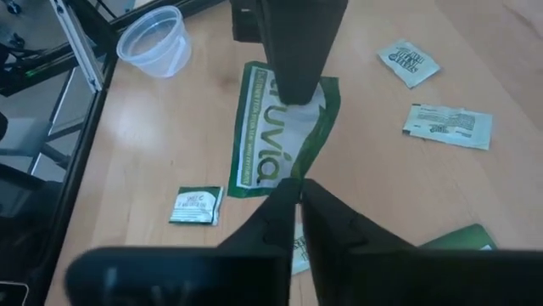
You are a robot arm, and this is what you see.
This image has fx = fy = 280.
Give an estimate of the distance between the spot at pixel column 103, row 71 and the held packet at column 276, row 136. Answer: About 500 mm.
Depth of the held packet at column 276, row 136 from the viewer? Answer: About 107 mm.
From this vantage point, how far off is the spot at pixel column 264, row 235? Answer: About 64 mm.
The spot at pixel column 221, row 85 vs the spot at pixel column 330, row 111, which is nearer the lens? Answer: The spot at pixel column 330, row 111.
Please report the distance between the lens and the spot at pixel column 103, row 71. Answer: About 486 mm.
